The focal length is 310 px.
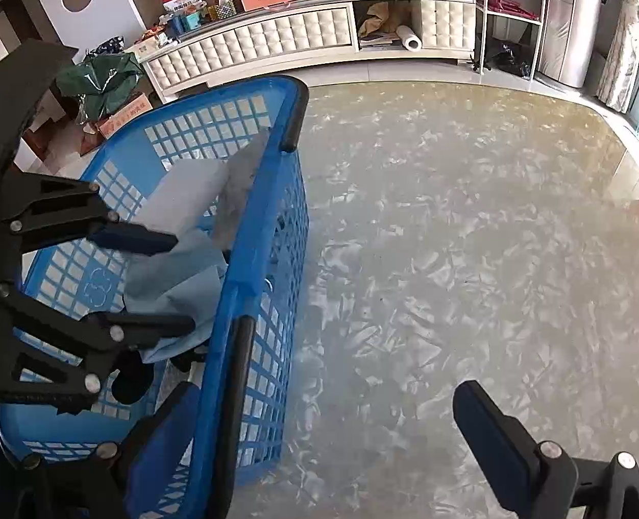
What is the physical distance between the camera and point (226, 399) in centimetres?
7.8

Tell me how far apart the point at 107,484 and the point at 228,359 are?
1.99 inches

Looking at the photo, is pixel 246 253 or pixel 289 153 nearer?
pixel 246 253

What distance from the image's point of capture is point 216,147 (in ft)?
0.732

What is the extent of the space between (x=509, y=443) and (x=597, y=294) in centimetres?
21.6

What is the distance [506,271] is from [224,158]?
236mm

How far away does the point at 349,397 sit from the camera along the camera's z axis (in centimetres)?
18.5

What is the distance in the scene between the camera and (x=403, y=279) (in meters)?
0.223

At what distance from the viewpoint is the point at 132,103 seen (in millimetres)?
1254

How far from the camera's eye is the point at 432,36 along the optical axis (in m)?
1.110

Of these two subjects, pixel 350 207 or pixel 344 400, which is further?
pixel 350 207

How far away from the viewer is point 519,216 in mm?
234

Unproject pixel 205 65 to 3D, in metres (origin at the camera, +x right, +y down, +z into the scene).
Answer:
(-0.574, -1.003, 1.292)

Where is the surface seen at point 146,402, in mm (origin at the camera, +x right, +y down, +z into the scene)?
(-121, 95, 175)

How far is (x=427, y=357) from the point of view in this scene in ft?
0.620

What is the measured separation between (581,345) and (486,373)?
8.6 cm

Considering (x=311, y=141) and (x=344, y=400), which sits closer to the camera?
(x=344, y=400)

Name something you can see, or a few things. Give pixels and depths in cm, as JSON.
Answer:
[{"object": "white tufted cabinet", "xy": [301, 33], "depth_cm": 116.6}, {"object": "marbled table", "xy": [480, 252], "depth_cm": 22.3}]
